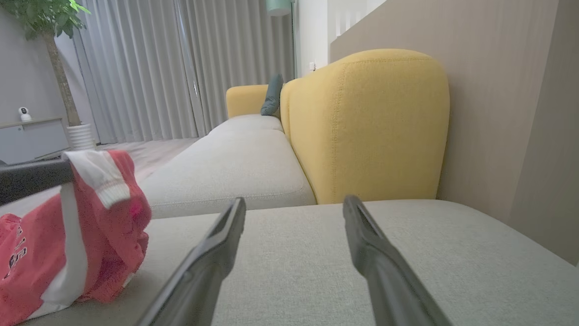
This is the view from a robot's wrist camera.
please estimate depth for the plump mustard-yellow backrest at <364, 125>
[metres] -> 0.561 m
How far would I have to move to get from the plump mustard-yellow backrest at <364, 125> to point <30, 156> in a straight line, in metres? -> 2.991 m
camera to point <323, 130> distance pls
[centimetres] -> 61.6 cm
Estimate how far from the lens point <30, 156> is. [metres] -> 2.147 m
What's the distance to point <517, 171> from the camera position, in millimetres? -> 443 mm
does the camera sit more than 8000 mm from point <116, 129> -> no
